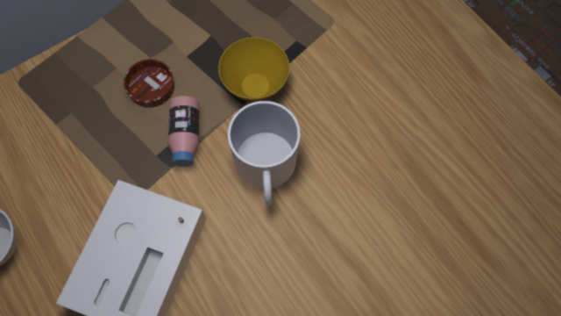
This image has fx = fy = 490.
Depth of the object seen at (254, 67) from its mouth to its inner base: 5.4 cm
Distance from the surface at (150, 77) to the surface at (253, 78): 16.3 cm
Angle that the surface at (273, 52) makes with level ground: 67°
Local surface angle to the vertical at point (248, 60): 33°
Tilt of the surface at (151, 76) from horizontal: 0°
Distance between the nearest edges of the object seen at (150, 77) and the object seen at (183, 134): 1.8 cm
